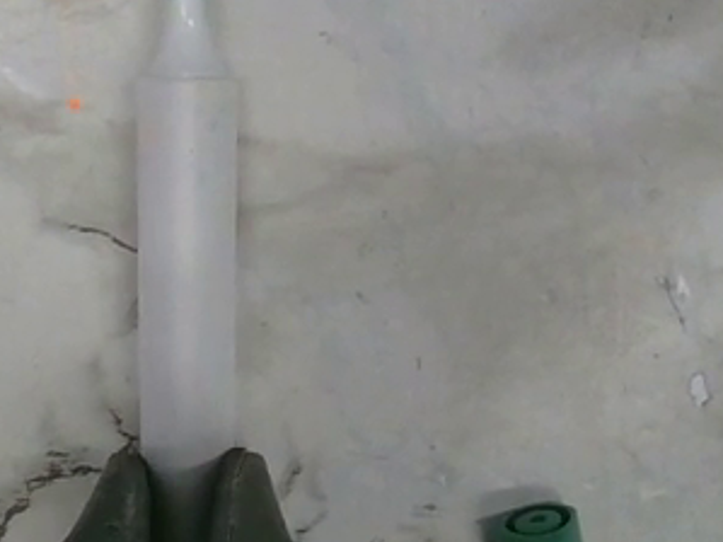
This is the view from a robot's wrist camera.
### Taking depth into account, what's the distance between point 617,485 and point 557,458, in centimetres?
About 1.0 centimetres.

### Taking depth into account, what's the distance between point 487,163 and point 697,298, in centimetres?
About 3.6 centimetres.

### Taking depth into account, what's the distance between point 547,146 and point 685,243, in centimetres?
About 2.4 centimetres.

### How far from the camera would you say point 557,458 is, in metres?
About 0.156 metres.

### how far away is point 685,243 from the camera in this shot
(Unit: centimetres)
About 15.2 centimetres.

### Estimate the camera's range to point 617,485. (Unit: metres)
About 0.158 metres.

